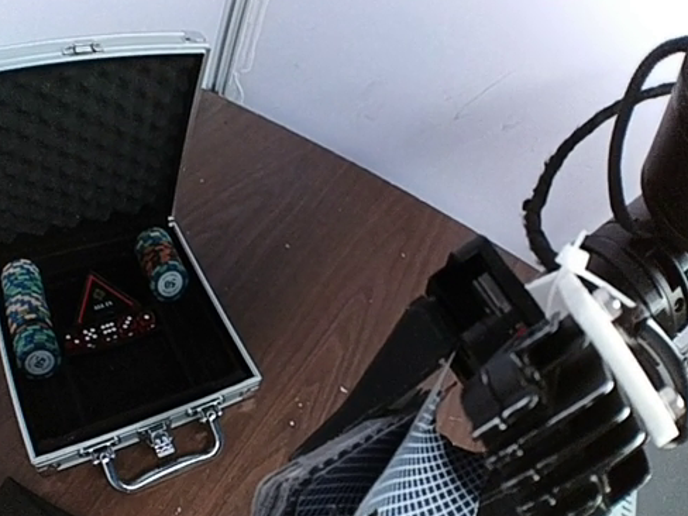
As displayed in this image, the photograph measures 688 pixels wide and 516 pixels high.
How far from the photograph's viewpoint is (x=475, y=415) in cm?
7.0

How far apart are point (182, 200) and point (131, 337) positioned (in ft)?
0.719

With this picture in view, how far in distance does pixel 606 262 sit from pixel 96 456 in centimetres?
34.8

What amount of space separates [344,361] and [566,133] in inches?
18.63

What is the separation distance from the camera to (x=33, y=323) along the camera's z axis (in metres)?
0.336

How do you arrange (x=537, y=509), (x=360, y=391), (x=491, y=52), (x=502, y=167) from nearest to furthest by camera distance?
(x=537, y=509) < (x=360, y=391) < (x=491, y=52) < (x=502, y=167)

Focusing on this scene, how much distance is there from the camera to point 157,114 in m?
0.380

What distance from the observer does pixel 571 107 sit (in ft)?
2.030

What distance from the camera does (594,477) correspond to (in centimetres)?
6.0

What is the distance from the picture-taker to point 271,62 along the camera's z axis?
0.794 m

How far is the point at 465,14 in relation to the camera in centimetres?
61.7

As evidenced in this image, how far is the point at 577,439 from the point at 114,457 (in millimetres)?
367

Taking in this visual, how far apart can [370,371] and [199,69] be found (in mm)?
308

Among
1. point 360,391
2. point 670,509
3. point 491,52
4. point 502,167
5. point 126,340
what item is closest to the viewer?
point 360,391

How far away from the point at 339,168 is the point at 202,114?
23.6cm

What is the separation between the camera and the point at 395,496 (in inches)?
4.04

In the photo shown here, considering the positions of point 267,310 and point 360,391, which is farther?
point 267,310

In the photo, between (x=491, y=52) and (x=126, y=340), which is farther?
(x=491, y=52)

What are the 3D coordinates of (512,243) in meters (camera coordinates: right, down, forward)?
(0.285, -0.028, 0.770)

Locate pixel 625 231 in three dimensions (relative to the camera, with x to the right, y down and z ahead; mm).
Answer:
(105, -12, 156)

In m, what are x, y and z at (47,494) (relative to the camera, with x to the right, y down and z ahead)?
(-0.231, 0.176, 0.284)

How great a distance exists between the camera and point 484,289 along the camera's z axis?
15.2cm

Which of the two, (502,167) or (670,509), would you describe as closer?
(670,509)
